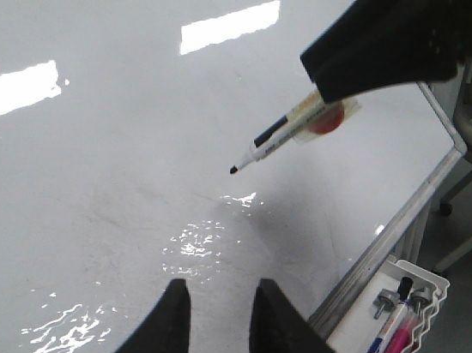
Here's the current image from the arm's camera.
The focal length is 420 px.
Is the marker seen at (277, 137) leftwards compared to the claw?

No

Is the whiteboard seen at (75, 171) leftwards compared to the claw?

Yes

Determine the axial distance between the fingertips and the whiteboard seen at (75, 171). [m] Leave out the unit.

0.172

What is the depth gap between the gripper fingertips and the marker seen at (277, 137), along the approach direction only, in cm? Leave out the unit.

18.7

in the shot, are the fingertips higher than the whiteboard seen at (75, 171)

No

